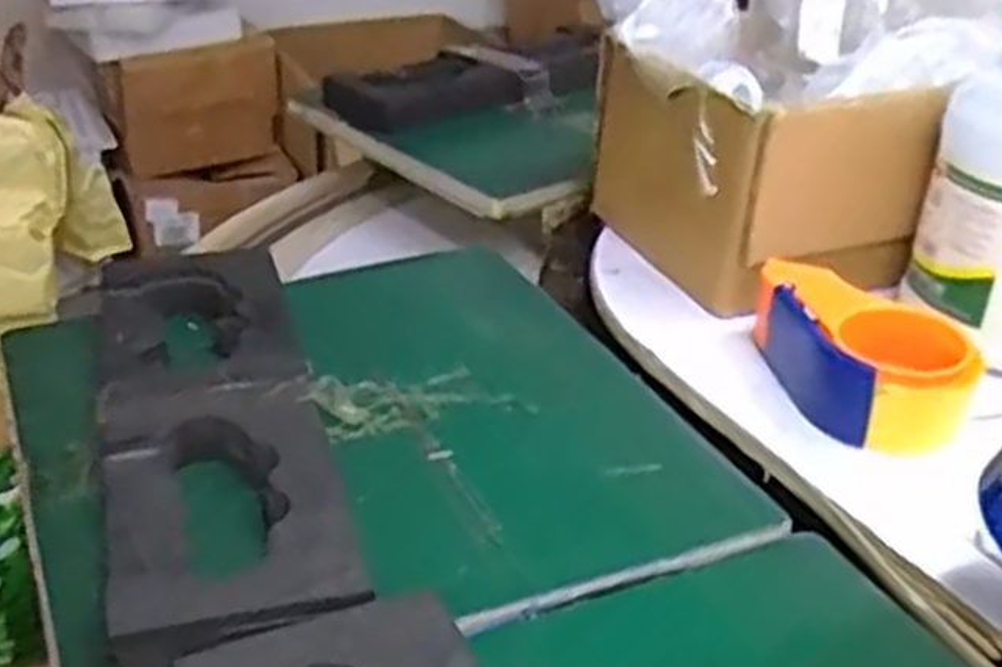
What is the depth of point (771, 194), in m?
0.78
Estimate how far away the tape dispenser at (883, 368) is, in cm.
70.5
